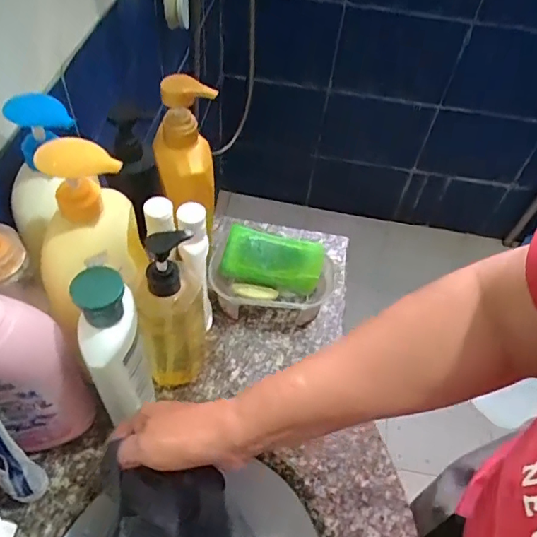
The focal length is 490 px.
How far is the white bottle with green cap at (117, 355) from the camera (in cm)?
44.6
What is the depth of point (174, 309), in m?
0.47
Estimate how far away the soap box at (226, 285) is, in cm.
60.5
